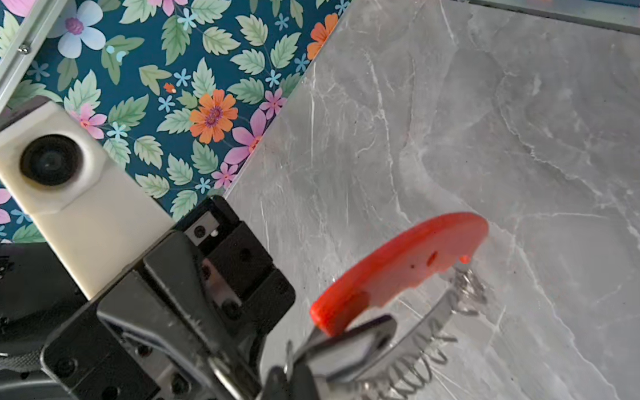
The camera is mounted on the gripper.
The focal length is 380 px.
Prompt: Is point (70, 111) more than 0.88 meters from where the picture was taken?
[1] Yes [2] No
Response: [2]

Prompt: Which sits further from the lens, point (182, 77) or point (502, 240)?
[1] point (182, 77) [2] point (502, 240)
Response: [1]

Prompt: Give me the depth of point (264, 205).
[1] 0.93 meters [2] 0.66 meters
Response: [2]

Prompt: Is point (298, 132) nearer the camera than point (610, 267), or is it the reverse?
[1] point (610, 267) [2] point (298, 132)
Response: [1]

